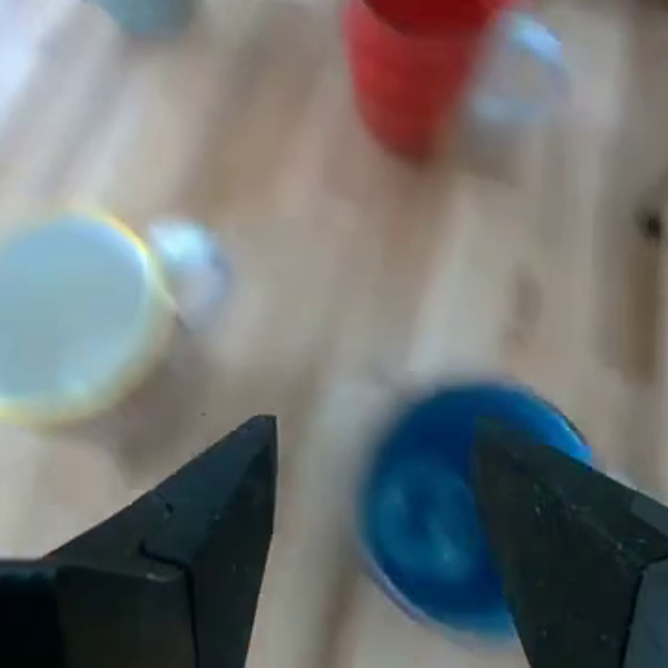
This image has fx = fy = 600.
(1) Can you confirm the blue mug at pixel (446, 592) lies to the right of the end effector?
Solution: yes
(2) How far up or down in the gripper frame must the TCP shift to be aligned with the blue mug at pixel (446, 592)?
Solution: 0.097 meters down
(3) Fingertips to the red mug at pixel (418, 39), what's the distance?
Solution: 0.227 meters
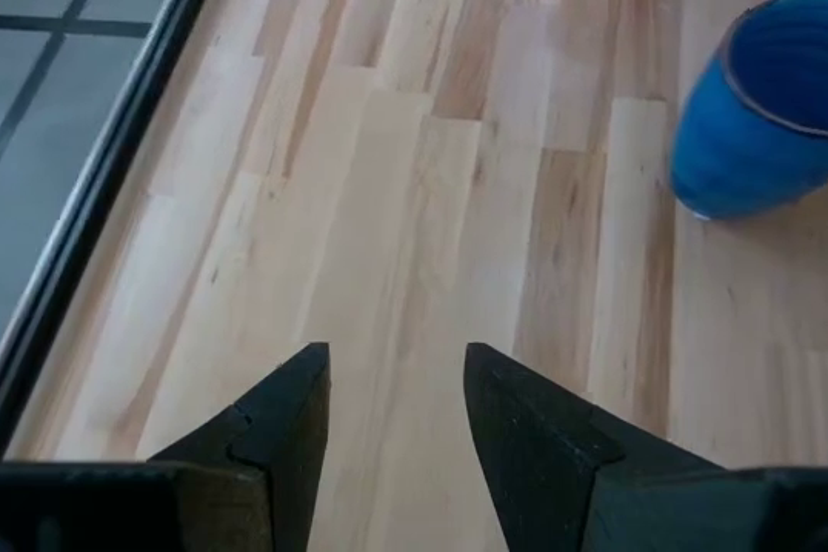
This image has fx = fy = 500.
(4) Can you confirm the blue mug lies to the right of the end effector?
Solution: yes
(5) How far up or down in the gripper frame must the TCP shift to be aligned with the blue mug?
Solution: 0.033 meters up
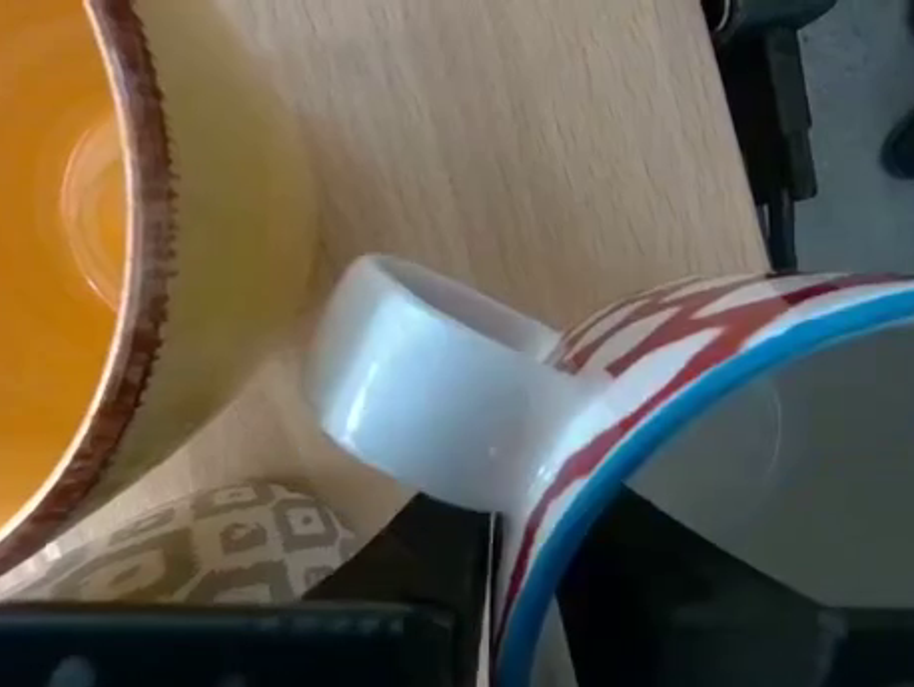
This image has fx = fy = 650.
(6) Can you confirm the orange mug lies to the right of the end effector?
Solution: no
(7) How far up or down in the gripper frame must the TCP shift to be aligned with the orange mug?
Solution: 0.031 meters up
